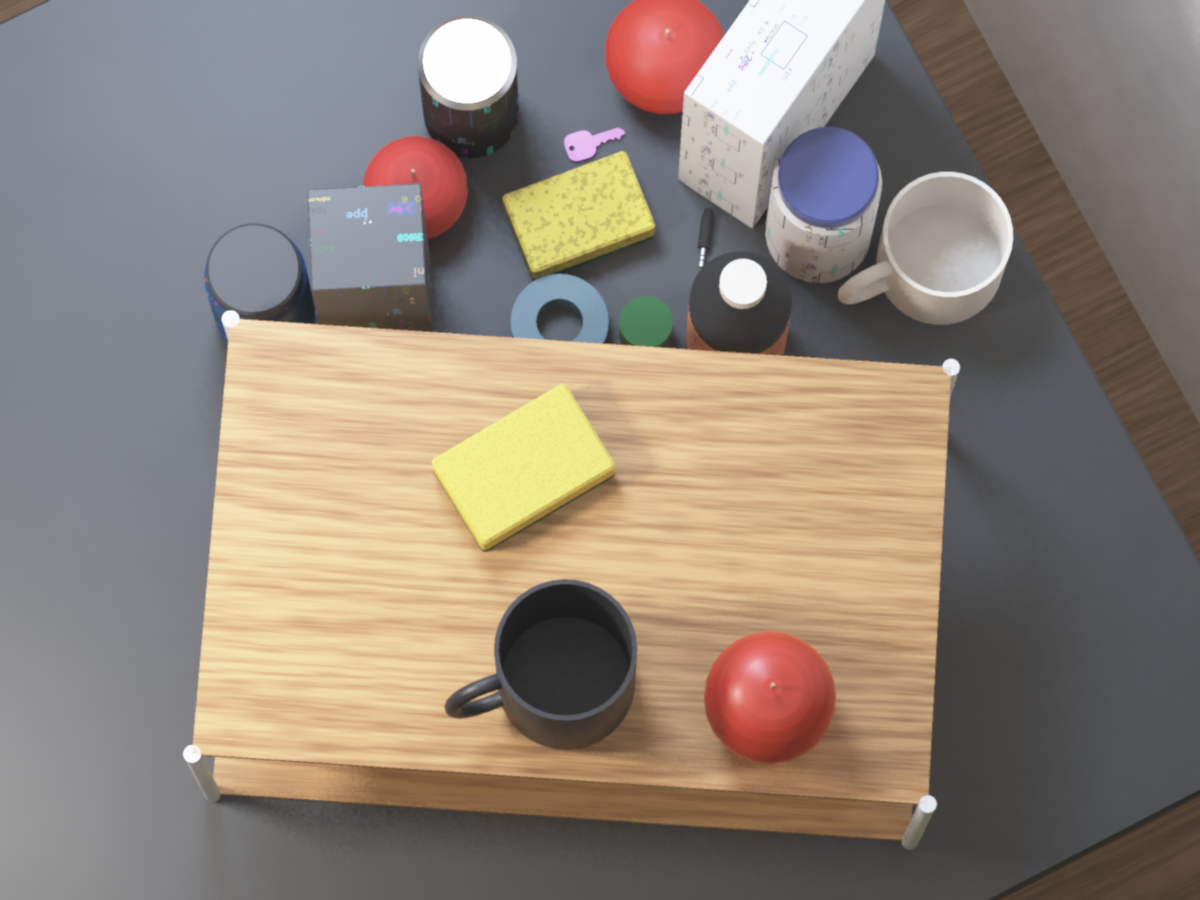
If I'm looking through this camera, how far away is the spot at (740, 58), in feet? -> 10.1
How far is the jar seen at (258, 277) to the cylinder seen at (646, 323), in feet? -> 0.9
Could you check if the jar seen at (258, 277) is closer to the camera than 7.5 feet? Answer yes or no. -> No
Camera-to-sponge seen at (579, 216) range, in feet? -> 10.6
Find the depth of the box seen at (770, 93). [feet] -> 10.0
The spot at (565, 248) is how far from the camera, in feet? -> 10.6
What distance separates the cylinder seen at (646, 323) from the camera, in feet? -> 10.5
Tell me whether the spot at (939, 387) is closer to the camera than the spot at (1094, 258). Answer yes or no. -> Yes
